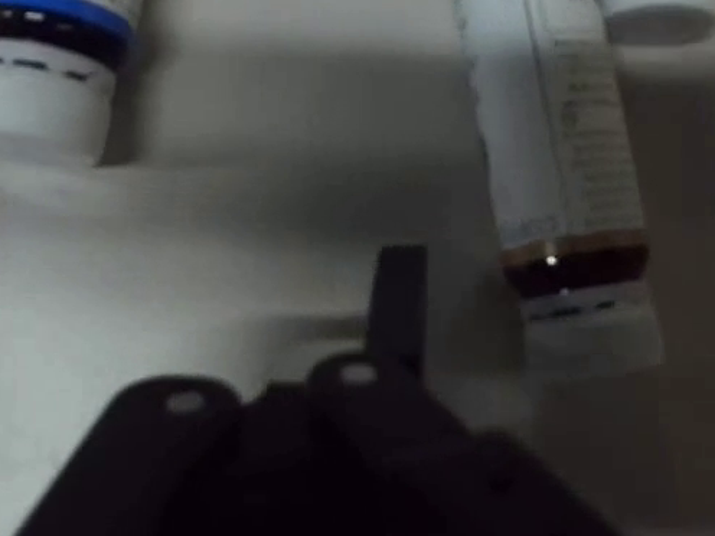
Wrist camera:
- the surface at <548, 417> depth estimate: 179 millimeters.
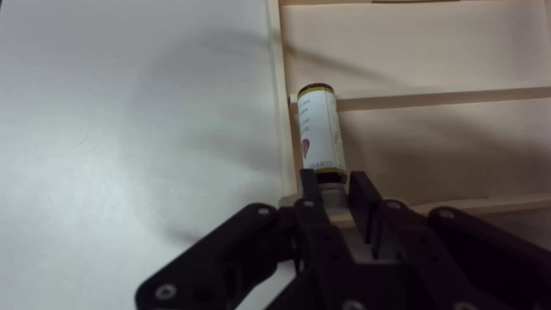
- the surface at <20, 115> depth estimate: 222 millimeters.
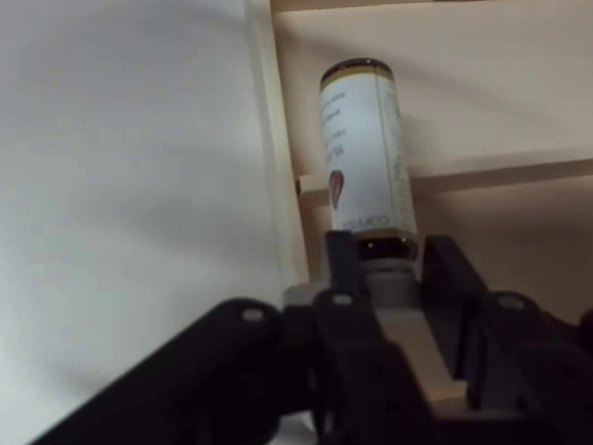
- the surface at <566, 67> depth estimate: 295 millimeters.
